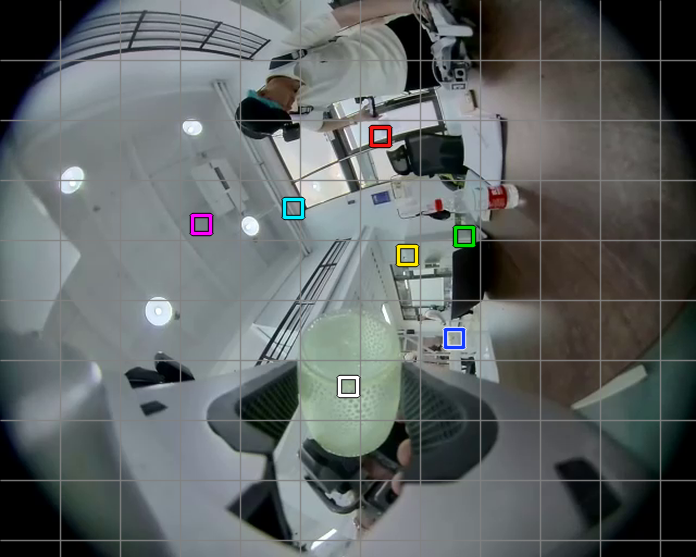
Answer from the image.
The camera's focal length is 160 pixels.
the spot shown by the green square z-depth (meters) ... 3.34
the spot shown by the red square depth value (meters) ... 2.92
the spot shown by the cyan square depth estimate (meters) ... 4.45
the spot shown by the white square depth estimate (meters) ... 0.08
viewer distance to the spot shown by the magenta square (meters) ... 3.07
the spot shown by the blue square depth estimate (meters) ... 1.66
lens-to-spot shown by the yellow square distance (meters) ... 4.09
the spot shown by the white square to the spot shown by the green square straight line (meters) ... 4.38
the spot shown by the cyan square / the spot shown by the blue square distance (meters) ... 4.92
